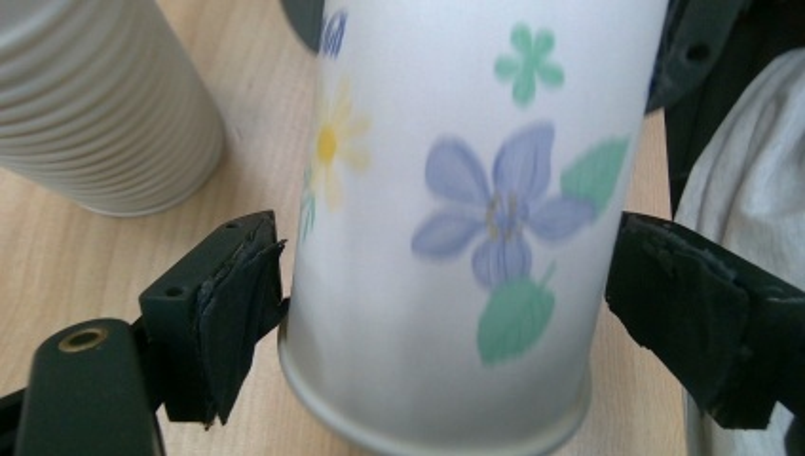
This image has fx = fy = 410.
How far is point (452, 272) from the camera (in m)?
0.064
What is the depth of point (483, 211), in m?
0.062
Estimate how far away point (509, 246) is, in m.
0.064
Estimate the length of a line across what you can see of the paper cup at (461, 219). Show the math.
Real size ~ 5.5 cm
Opposite edges: (301, 198), (612, 240)
Apparent size = sqrt((612 - 301)**2 + (240 - 198)**2) = 314 px
